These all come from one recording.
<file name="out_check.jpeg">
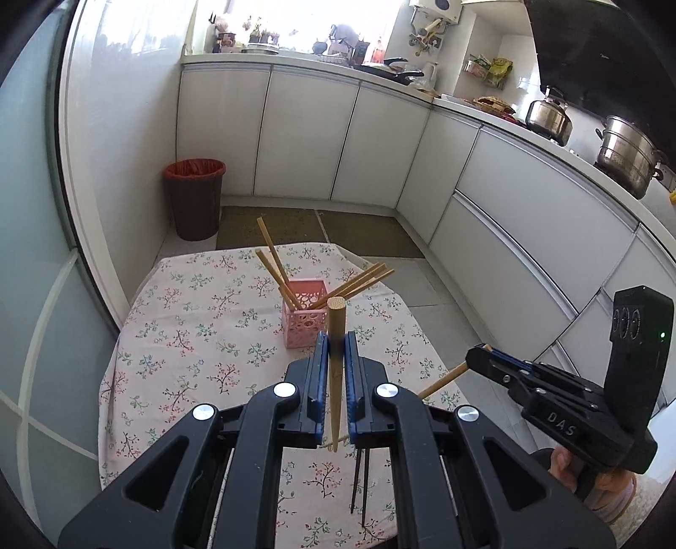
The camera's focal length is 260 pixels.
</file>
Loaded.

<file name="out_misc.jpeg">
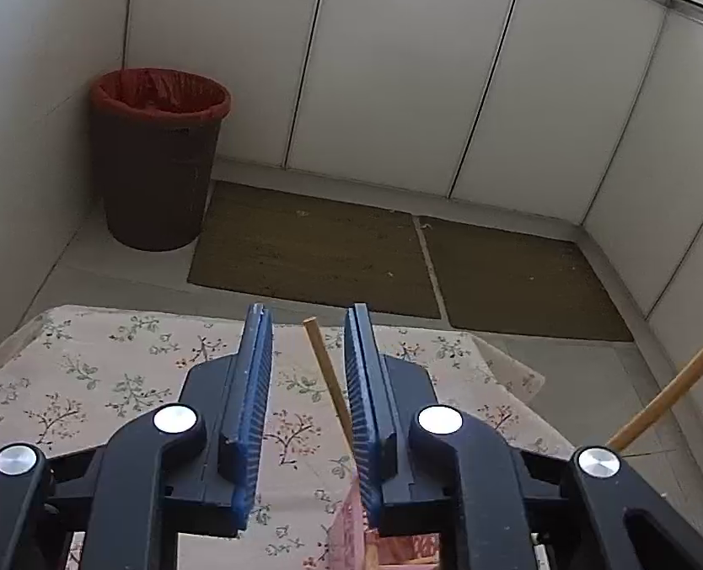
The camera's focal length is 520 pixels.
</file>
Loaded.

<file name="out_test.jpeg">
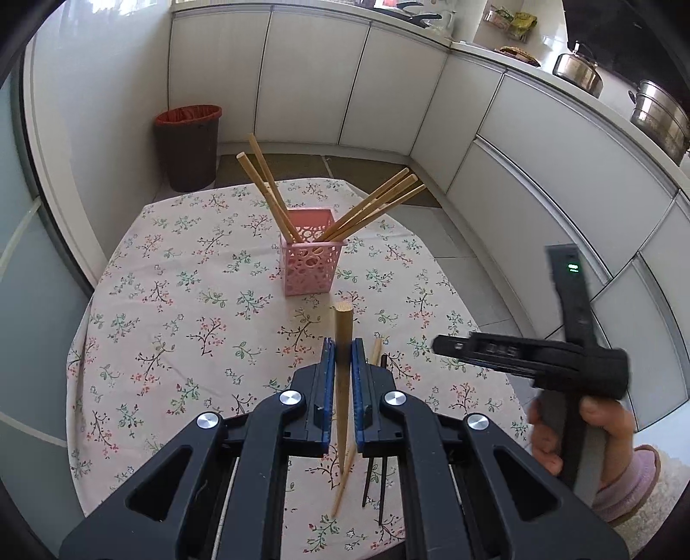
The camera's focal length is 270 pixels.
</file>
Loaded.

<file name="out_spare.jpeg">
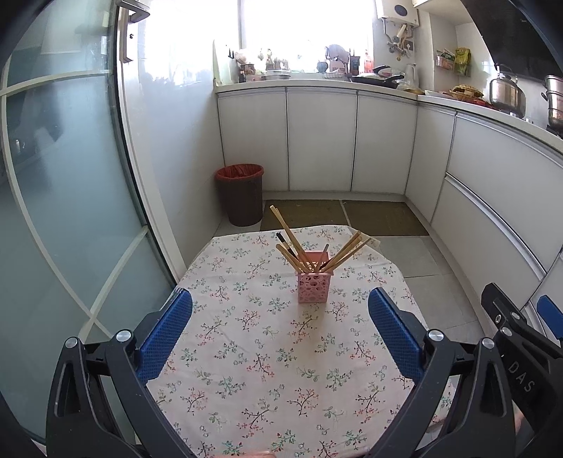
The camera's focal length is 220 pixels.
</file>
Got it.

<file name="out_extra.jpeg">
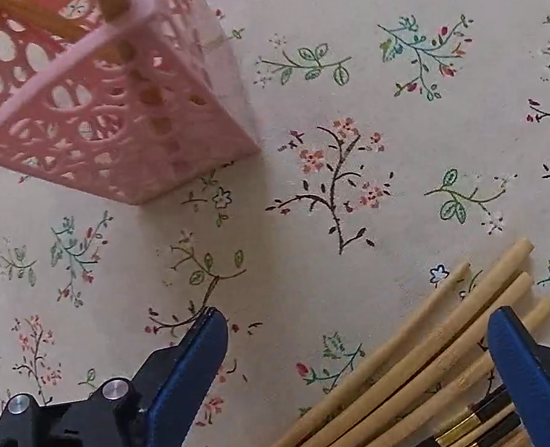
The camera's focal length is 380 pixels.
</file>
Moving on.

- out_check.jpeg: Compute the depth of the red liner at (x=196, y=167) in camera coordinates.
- 956 mm
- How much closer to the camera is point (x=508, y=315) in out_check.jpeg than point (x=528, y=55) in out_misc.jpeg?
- 245 mm
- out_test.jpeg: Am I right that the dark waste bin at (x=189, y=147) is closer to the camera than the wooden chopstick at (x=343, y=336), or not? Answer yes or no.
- No
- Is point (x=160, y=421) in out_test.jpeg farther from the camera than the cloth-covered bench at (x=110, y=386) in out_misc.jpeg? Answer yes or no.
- No
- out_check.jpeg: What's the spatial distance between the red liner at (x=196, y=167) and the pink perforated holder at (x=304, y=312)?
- 971 mm
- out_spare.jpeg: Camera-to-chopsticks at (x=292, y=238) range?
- 469 mm
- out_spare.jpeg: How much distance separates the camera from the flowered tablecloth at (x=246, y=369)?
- 352 mm
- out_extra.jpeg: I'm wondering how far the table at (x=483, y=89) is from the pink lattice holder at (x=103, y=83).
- 151 mm
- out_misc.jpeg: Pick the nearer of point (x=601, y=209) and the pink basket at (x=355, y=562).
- The pink basket at (x=355, y=562)
